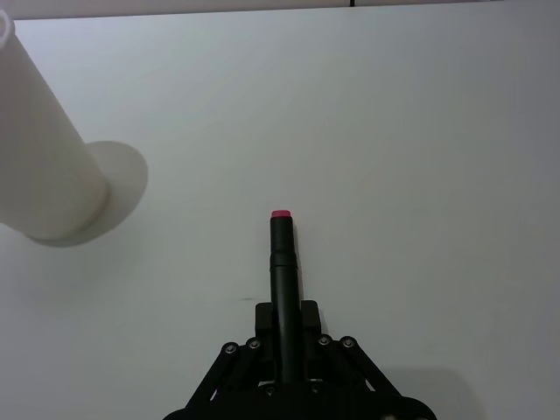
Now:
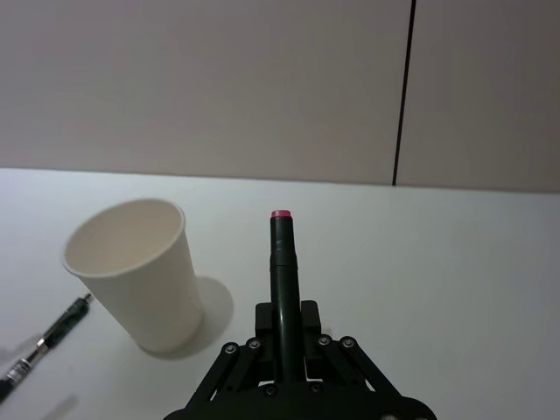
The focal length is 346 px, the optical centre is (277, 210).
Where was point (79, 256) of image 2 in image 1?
out of view
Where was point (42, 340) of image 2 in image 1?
out of view
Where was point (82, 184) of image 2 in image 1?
out of view
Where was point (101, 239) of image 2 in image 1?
out of view
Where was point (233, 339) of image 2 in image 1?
[150, 214]
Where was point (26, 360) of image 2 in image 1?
out of view
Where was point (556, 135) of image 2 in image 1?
out of view
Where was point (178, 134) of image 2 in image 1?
out of view
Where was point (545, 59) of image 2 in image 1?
out of view
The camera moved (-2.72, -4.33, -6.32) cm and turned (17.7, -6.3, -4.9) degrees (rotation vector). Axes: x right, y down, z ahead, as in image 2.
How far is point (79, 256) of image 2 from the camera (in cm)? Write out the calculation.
In image 1: out of view, so can't triangulate
Estimated depth ≈ 25.6 cm
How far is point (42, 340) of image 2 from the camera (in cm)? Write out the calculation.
In image 1: out of view, so can't triangulate
Estimated depth ≈ 32.1 cm
